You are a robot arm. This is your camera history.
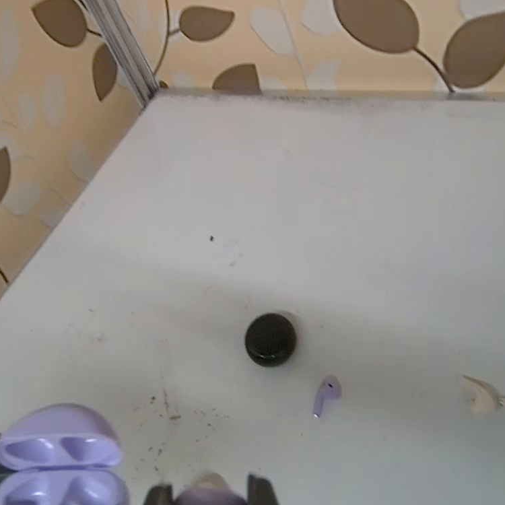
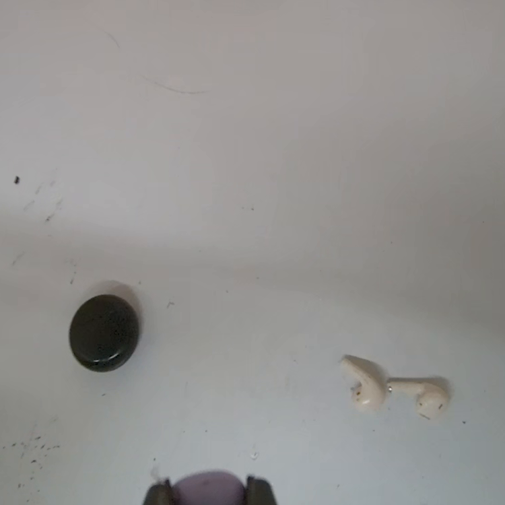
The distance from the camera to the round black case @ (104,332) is 12.0 in.
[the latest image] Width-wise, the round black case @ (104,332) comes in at 1.9 in.
